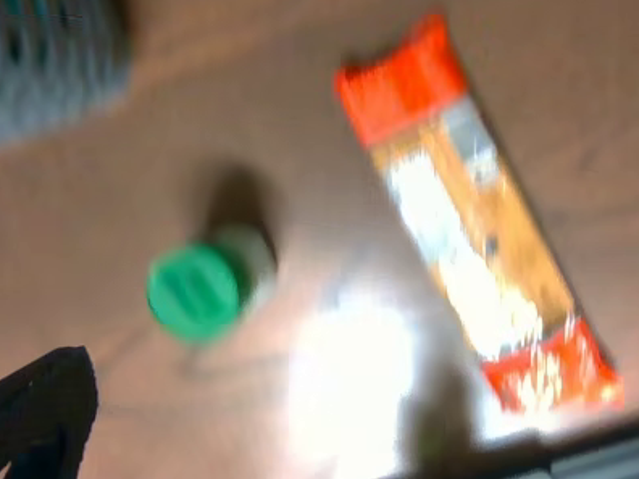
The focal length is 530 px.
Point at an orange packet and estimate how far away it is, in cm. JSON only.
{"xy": [412, 110], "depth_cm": 37.5}
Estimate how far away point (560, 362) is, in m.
0.393
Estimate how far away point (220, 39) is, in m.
0.409
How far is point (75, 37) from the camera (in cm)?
32.5
